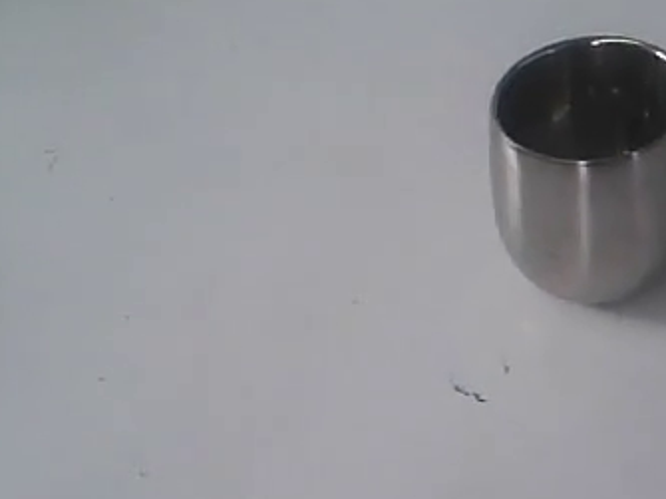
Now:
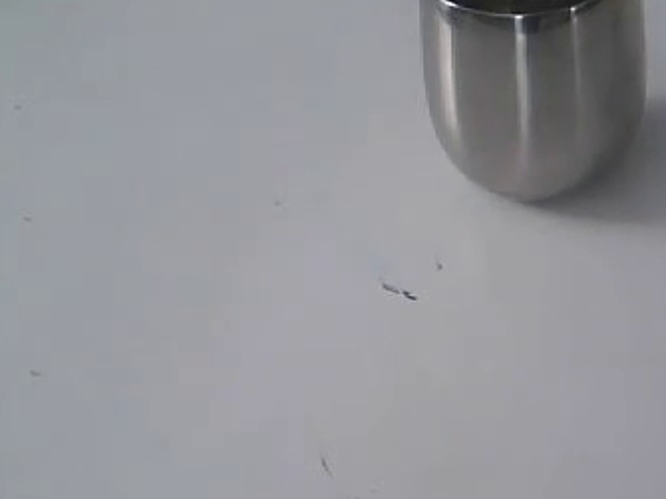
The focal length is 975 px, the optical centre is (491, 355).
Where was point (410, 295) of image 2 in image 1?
[480, 397]
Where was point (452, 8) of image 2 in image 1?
[519, 149]
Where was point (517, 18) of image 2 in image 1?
[581, 163]
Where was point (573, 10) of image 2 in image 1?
[635, 154]
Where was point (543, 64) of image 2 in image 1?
[605, 198]
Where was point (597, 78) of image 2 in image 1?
[655, 205]
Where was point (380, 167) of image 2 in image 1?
[449, 264]
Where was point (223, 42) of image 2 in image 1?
[297, 129]
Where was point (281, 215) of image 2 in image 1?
[359, 315]
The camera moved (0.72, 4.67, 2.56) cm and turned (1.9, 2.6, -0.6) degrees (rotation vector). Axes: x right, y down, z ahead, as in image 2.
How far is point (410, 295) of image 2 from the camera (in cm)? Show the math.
Match in image 1: (480, 397)
Lens distortion: small
Corrected for the turn = (480, 397) rotated by (-1.9, -2.6, 0.6) degrees = (435, 429)
Shift in y = 429 - 295 = 134 px
Pixels from centre = 429 - 355 = 74 px
Depth = (focal length × move down - pixels from centre × move ahead) / shift = (975 × 4.67 - 74 × 2.56) / 134 = (4553.25 - 189.44) / 134 = 4363.81 / 134 = 32.6 cm
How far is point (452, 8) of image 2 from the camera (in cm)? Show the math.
Match in image 1: (519, 149)
Lens distortion: small
Corrected for the turn = (519, 149) rotated by (-1.9, -2.6, 0.6) degrees = (477, 183)
Shift in y = 183 - 8 = 175 px
Pixels from centre = 183 - 355 = -172 px
Depth = (focal length × move down - pixels from centre × move ahead) / shift = (975 × 4.67 - (-172) × 2.56) / 175 = (4553.25 - (-440.32)) / 175 = 4993.57 / 175 = 28.5 cm
